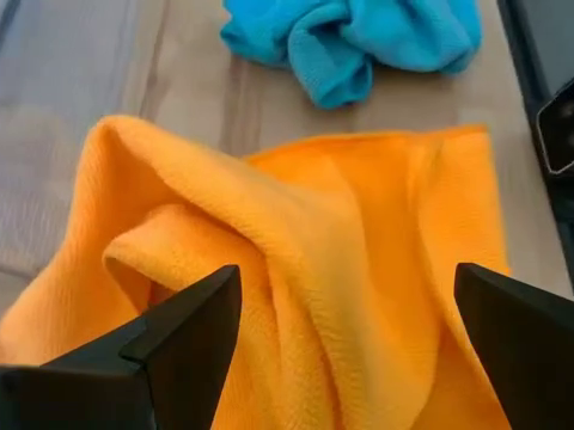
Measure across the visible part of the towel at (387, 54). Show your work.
True span ≈ 14.5 cm
Endpoints: (238, 54), (472, 54)
Span in pixels = 472 - 238 = 234 px
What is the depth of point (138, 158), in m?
0.154
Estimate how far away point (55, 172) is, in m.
0.204
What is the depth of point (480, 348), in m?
0.093
